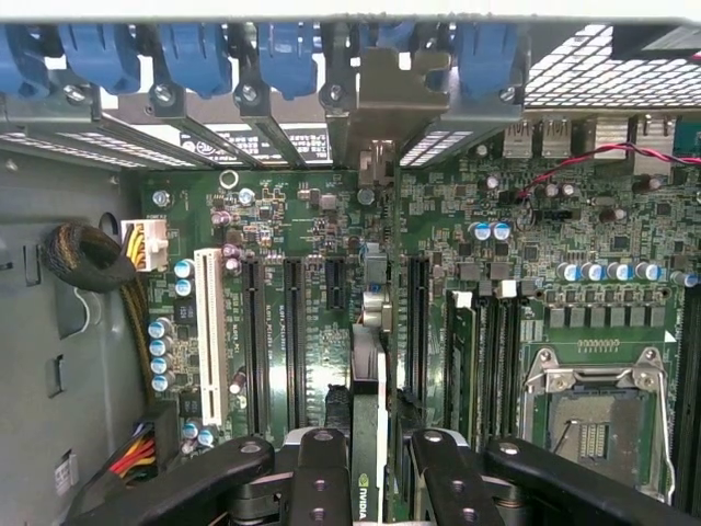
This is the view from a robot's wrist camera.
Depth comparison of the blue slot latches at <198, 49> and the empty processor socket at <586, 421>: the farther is the empty processor socket.
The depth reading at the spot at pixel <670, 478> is 22.9 cm.
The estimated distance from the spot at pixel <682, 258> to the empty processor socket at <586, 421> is 9.8 cm.
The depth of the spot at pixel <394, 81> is 9.8 cm.
